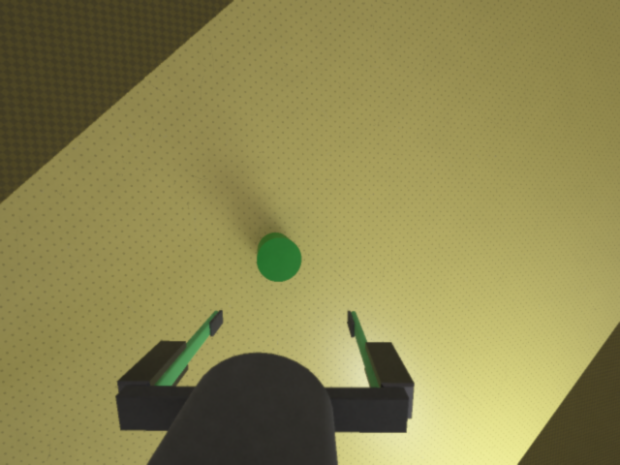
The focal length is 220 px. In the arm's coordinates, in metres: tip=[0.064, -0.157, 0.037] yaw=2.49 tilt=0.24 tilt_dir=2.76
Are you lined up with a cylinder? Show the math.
Cylinder: at (278, 257)
Going straight down, the gripper lands at: (274, 274)
Offset right in the image: about 0.000 m
Offset up in the image: about 0.035 m
Image right, in the arm's axes = (cos(yaw), sin(yaw)) = (cos(2.49), sin(2.49)) = (-0.795, 0.606)
Image up, in the arm's axes = (-sin(yaw), cos(yaw)) = (-0.606, -0.795)
Move = offset right * image right + offset up * image up = 0.000 * (-0.795, 0.606) + 0.035 * (-0.606, -0.795) = (-0.021, -0.028) m
Target = tip + move = (0.064, -0.157) + (-0.021, -0.028) = (0.043, -0.185) m
Length of the move = sqrt((-0.021)^2 + (-0.028)^2) = 0.035 m
Lined up (within 0.02 m)? 0.035 >= 0.02, so no
